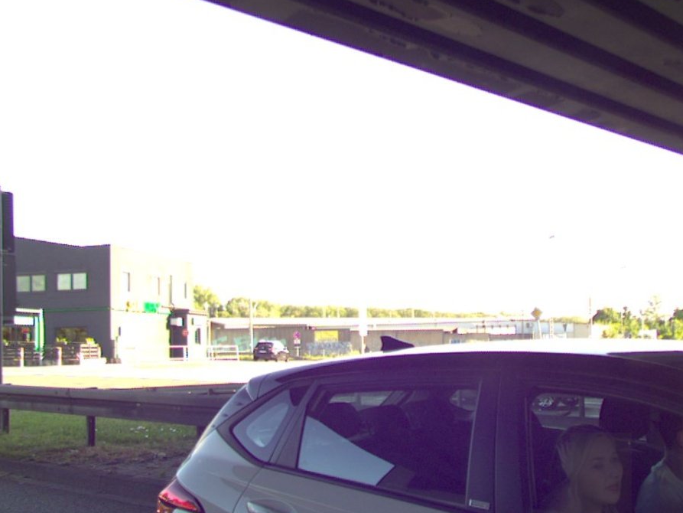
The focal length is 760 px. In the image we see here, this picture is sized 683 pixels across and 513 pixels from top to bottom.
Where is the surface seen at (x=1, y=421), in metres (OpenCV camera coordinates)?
(-4.98, 2.36, 11.10)

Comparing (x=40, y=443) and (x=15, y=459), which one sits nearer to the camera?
(x=15, y=459)

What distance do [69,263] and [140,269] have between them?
4612 mm

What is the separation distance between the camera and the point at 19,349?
152 ft

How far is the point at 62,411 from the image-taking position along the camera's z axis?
8.77 meters

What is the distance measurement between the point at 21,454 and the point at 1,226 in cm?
410

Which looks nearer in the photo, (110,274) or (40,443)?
(40,443)

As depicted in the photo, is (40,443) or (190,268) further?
(190,268)

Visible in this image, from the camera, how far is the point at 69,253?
4929 cm

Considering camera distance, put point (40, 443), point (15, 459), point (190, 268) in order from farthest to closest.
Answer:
point (190, 268), point (40, 443), point (15, 459)

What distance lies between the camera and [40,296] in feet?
163

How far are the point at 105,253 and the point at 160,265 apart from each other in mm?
6026

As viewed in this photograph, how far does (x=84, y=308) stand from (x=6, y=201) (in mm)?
38723

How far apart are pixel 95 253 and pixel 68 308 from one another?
388 cm

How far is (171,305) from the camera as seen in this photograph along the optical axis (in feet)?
180

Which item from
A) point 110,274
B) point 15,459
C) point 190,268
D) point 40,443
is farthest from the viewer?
point 190,268

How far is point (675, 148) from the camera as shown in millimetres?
14780

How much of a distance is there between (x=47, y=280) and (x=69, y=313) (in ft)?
8.71

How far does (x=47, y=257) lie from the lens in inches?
1955

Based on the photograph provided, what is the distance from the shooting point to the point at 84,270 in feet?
160

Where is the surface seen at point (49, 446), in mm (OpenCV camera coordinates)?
(-3466, 2208, 8953)

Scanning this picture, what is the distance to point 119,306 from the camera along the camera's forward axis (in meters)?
48.9

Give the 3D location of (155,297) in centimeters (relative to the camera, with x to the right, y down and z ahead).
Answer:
(-1292, 285, 5311)
